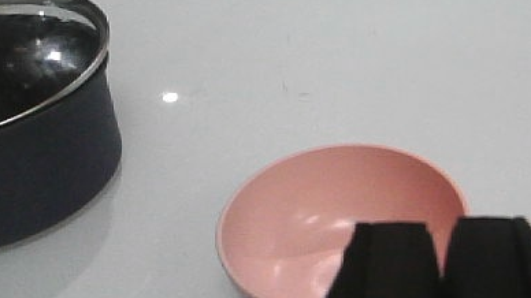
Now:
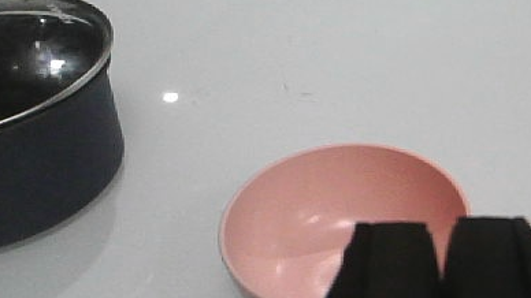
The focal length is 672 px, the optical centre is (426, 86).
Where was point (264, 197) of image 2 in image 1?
[263, 197]
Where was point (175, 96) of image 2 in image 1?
[175, 96]
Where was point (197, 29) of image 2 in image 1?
[196, 29]
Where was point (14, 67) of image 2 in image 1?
[9, 66]
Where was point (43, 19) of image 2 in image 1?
[39, 18]
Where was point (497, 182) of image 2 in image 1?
[496, 182]
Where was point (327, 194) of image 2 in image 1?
[326, 195]
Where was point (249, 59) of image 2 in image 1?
[248, 59]
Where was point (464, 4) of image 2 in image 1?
[463, 4]
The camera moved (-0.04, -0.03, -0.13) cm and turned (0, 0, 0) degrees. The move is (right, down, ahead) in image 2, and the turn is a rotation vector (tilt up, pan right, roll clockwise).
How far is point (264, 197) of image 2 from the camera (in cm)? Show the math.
In image 1: (263, 197)
Lens distortion: small
Corrected for the turn = (263, 197) rotated by (0, 0, 0) degrees = (263, 197)
Shift in x = 263 − 264 = -1 px, too small to triangulate
Depth ≈ 39.7 cm
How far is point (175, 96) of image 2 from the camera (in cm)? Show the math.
In image 1: (175, 96)
Lens distortion: small
Corrected for the turn = (175, 96) rotated by (0, 0, 0) degrees = (175, 96)
Shift in x = 175 − 175 = 0 px, too small to triangulate
Depth ≈ 57.1 cm
